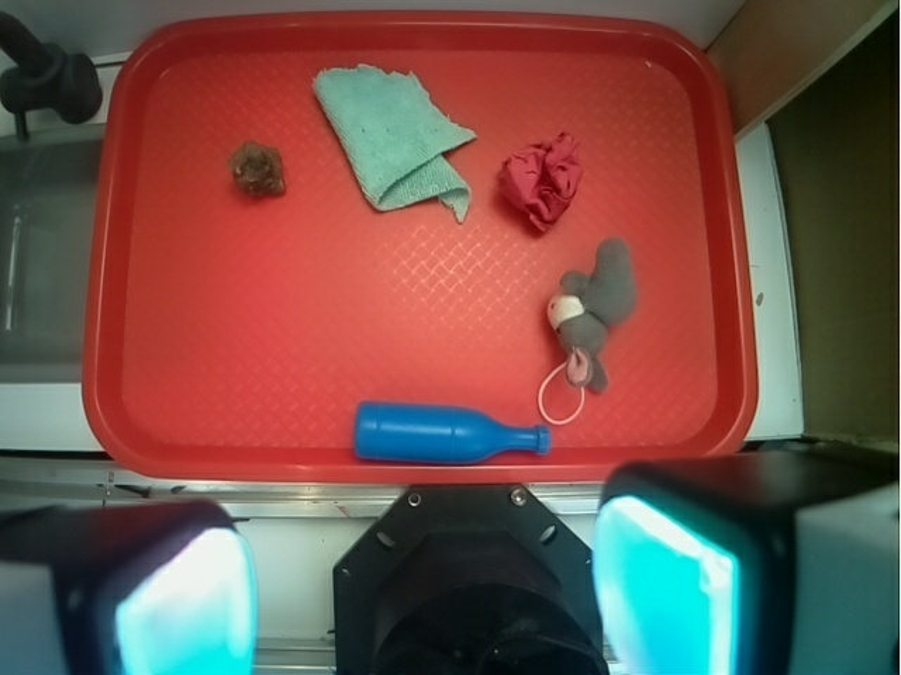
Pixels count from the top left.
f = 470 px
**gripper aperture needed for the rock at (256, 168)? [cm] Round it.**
3 cm.

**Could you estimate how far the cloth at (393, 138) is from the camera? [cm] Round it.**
28 cm.

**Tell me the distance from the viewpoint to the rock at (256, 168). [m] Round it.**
0.26 m.

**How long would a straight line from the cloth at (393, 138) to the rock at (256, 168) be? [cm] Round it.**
8 cm.

